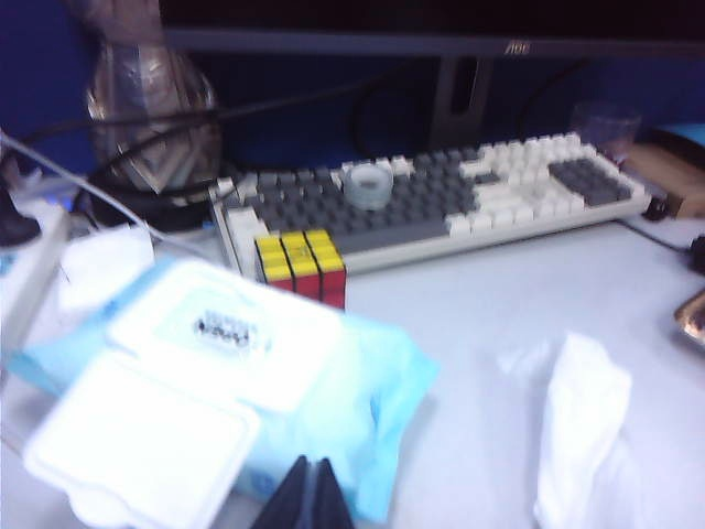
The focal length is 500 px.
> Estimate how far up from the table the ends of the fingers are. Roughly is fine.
0.16 m
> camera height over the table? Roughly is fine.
0.25 m
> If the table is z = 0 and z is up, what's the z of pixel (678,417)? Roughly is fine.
0.00 m
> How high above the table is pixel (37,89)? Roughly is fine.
0.10 m
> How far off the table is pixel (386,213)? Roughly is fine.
0.04 m
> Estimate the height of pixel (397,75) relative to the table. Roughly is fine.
0.11 m
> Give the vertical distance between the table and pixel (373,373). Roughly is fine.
0.04 m
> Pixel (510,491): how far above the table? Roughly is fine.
0.00 m
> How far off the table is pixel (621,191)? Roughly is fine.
0.04 m
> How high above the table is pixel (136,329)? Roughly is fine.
0.06 m
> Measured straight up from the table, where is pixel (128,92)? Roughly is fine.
0.12 m
